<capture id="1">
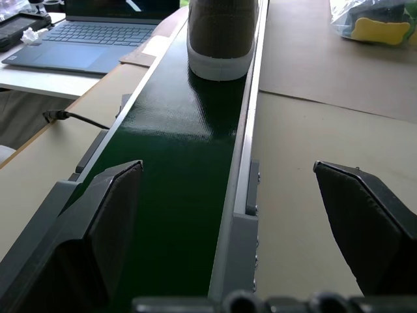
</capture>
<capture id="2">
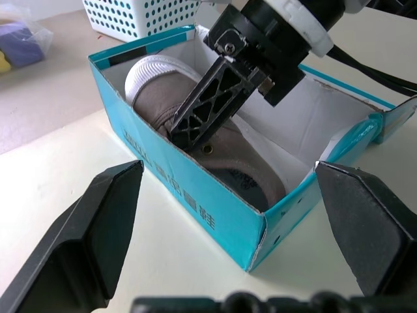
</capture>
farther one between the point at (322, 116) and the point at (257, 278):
The point at (322, 116)
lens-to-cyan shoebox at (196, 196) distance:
159 mm
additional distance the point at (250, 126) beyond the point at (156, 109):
78 mm
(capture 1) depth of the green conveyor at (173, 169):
155 mm
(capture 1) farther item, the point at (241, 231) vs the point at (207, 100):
The point at (207, 100)
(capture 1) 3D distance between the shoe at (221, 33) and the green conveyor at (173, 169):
110 mm
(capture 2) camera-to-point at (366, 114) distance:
177 mm
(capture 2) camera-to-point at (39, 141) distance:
240 mm
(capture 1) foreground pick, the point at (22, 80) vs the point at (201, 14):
The point at (201, 14)
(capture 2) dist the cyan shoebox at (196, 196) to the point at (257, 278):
67 mm
